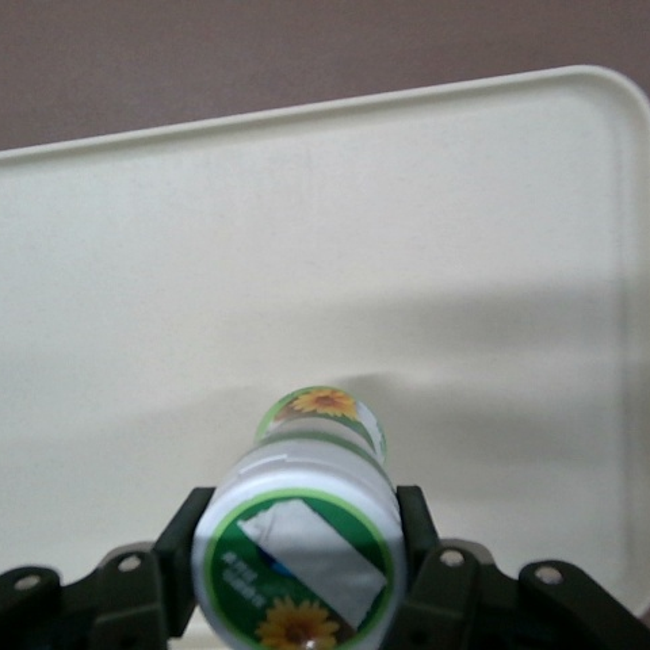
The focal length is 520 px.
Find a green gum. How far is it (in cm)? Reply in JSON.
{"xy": [295, 549], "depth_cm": 12.5}
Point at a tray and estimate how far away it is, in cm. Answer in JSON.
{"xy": [106, 271], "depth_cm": 25.4}
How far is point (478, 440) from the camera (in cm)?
25.8
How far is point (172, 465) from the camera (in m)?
0.271
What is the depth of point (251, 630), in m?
0.128
